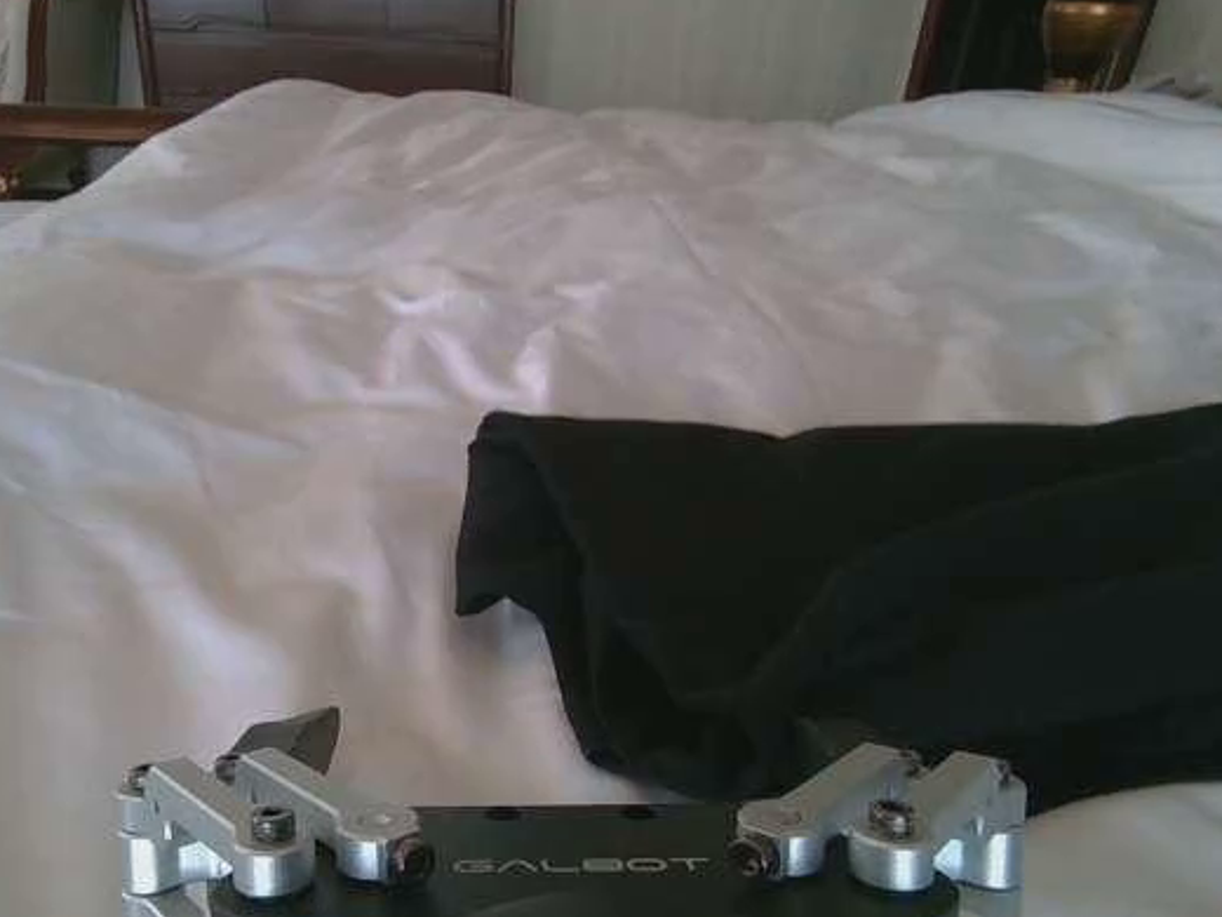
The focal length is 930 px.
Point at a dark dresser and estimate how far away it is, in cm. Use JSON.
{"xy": [233, 19], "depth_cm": 278.3}
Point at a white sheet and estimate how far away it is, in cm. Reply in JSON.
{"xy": [109, 499], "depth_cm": 30.2}
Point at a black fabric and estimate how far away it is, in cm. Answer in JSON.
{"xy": [757, 605], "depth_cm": 27.4}
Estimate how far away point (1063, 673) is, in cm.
26.0
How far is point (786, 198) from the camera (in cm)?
86.7
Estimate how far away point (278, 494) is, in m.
0.33
